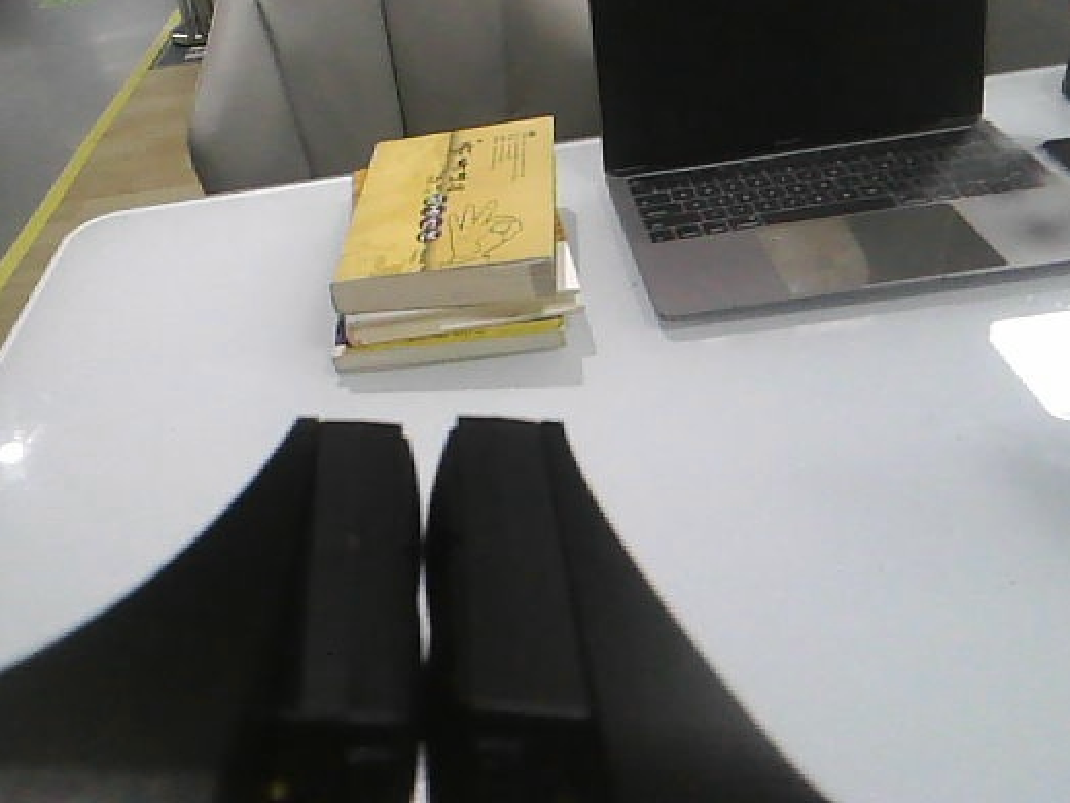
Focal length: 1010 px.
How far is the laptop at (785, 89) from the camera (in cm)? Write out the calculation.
Physical span ≈ 29.6 cm
Edges: (603, 118), (981, 59)
Span in the image = √((981 − 603)² + (118 − 59)²) = 383 px
Depth = focal length × physical span ÷ span in the image = 1010 × 29.6 ÷ 383 = 78.1 cm
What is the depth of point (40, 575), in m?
0.56
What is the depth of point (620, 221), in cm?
77.9
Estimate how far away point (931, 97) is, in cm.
80.7
